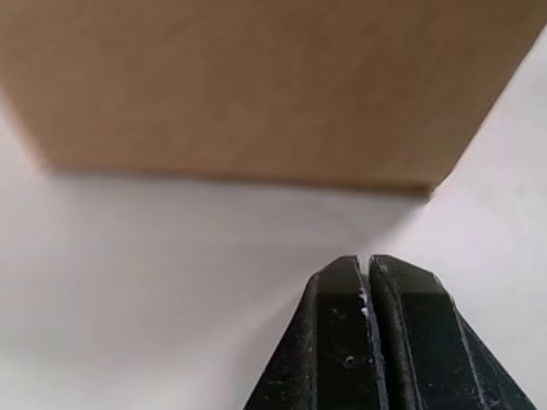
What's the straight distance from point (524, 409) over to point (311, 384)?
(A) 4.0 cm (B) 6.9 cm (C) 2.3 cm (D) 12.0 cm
C

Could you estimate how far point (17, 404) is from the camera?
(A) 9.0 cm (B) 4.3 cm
A

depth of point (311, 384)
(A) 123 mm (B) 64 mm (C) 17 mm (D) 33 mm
B

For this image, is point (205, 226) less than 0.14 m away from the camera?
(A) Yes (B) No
A

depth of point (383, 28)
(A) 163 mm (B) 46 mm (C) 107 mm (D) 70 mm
D

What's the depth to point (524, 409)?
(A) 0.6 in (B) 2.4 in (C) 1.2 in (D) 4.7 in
B

